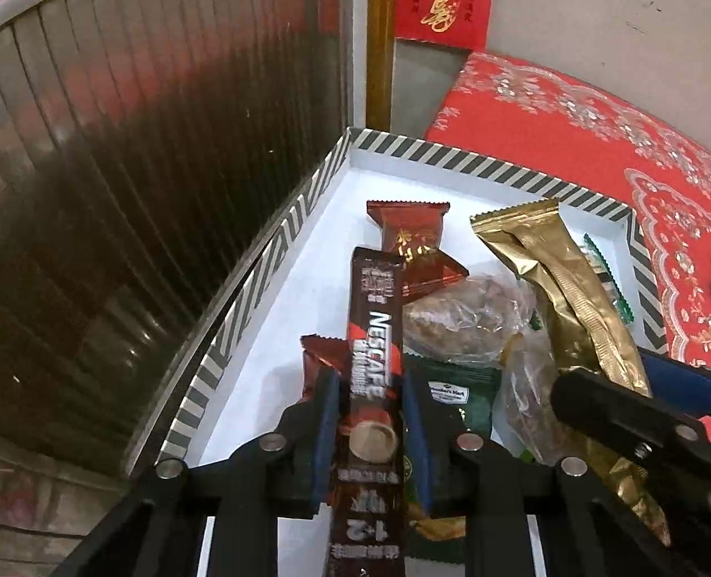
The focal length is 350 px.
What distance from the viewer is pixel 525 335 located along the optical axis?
0.134 metres

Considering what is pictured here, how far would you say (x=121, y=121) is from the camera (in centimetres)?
20.8

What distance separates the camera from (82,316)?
0.749ft

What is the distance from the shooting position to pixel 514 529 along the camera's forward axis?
0.159ft

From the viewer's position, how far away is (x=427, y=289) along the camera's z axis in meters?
0.168

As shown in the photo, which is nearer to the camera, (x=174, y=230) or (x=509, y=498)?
(x=509, y=498)

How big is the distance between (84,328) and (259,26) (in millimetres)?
362

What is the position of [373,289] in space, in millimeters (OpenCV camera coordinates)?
(7, 0, 140)

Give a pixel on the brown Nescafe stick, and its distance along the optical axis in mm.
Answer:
(373,368), 121 mm

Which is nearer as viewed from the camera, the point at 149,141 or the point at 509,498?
the point at 509,498

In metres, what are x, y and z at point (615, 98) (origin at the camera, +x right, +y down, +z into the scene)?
(0.482, -0.359, 0.438)

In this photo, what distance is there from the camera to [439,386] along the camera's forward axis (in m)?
0.151

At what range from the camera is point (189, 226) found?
13.34 inches

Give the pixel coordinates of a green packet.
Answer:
[455,396]

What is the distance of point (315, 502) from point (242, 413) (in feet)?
0.322

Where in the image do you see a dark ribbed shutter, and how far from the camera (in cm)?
(106, 199), 22.5 cm

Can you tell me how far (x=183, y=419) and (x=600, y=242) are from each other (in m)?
0.286

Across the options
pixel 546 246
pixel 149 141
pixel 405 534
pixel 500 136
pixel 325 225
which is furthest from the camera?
pixel 500 136

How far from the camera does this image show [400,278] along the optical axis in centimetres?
14.3

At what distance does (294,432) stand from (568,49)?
713mm
